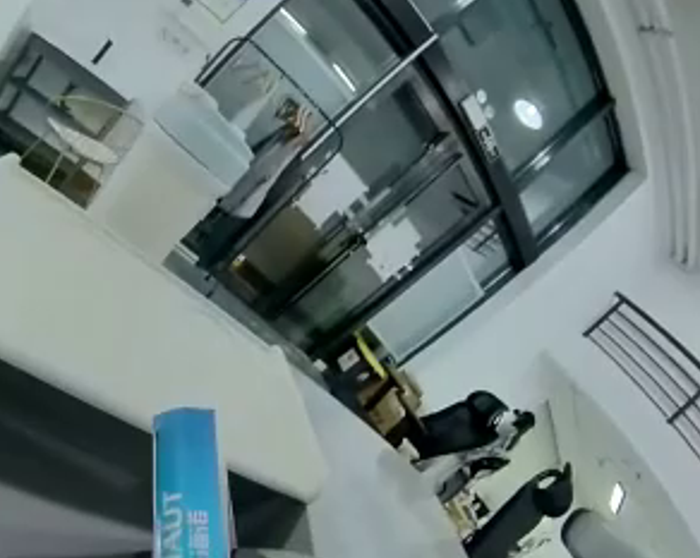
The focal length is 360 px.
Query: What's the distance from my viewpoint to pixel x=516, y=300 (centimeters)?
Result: around 398 centimeters
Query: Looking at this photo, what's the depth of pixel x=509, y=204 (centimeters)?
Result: around 371 centimeters
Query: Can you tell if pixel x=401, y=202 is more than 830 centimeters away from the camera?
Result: no
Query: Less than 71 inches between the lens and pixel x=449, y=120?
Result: no
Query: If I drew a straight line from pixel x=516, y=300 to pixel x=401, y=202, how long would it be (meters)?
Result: around 1.63 meters
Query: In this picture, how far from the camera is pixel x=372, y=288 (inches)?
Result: around 146 inches
